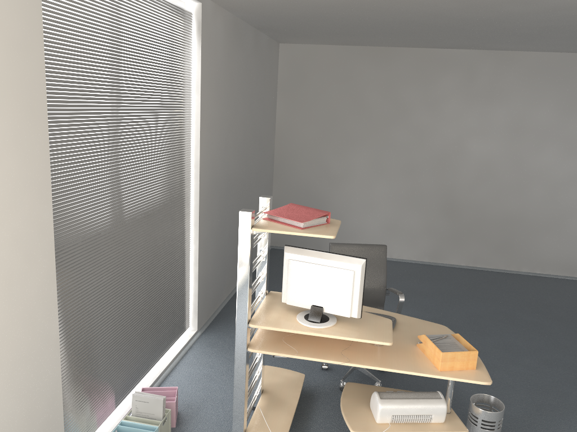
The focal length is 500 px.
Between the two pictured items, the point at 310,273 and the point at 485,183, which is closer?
the point at 310,273

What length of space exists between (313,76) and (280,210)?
174 inches

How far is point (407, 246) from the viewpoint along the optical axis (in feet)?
23.9

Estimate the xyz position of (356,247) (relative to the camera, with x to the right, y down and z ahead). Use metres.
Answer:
(0.57, 0.26, 4.18)

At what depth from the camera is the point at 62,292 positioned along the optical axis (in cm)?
267

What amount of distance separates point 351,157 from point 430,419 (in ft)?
15.1

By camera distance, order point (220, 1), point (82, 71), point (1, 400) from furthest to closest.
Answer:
point (220, 1) > point (82, 71) > point (1, 400)

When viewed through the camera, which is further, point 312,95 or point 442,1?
point 312,95

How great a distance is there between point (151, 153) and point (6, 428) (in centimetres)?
195

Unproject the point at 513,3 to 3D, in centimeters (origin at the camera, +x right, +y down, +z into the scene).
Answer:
(169, -160, 376)

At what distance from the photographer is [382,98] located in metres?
6.92

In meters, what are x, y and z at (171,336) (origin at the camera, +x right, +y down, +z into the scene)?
(-1.00, 1.02, 4.23)

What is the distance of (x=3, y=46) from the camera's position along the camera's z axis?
202 centimetres

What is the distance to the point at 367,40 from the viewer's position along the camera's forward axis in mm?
6258

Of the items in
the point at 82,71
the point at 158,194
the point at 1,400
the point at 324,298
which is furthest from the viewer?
the point at 158,194

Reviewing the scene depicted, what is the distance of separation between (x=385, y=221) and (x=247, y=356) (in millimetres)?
4632

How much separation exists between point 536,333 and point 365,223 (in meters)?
2.84

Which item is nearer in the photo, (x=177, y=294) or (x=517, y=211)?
(x=177, y=294)

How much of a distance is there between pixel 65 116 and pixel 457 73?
18.1 feet

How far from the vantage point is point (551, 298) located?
20.1ft

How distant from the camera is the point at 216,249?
198 inches

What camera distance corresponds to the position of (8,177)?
212cm

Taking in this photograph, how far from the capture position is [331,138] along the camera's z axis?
7.16 metres
